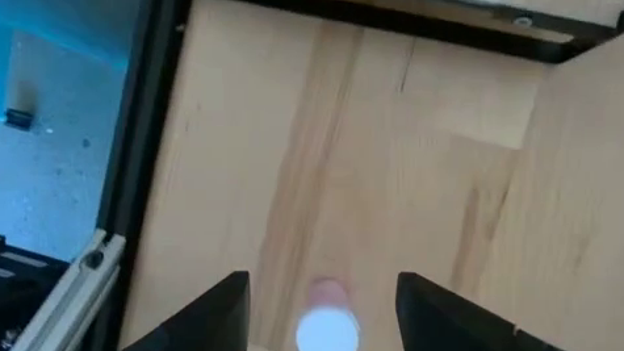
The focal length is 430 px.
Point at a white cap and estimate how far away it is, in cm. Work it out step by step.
Position in the image: (329, 335)
Endpoints: (296, 337), (359, 337)
Size in the image = 359 - 296 = 63 px
Physical size ≈ 2.7 cm
Distance from the camera = focal length × physical size / size in the image = 430 × 2.7 / 63 = 18.4 cm
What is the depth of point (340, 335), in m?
0.180
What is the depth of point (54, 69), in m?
1.069
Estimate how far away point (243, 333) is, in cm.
8.9
